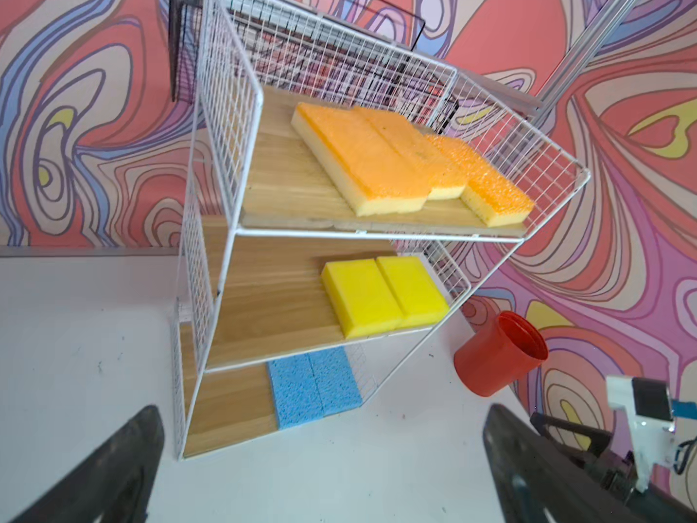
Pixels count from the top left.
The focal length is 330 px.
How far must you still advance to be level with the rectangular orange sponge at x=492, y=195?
Around 22.2 cm forward.

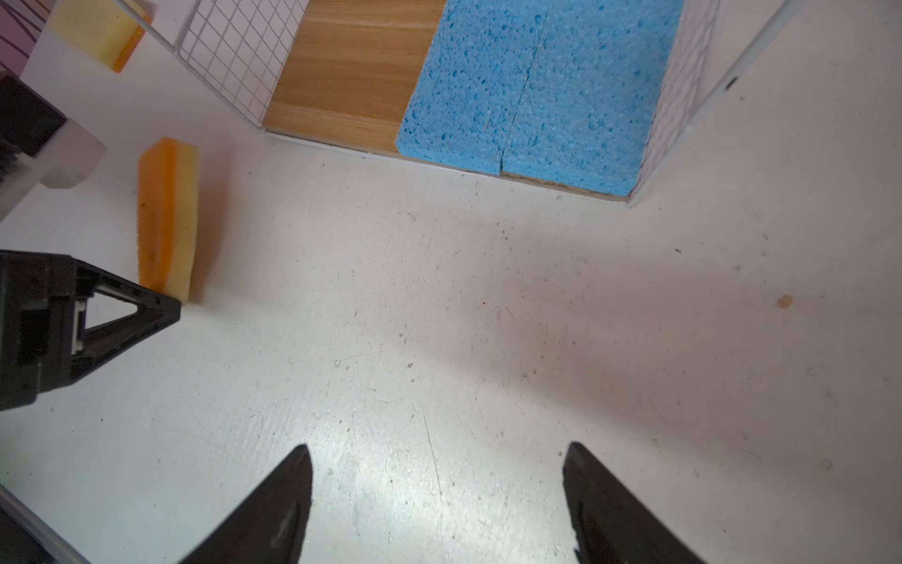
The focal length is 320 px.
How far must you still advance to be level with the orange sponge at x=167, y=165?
Around 19.2 cm forward.

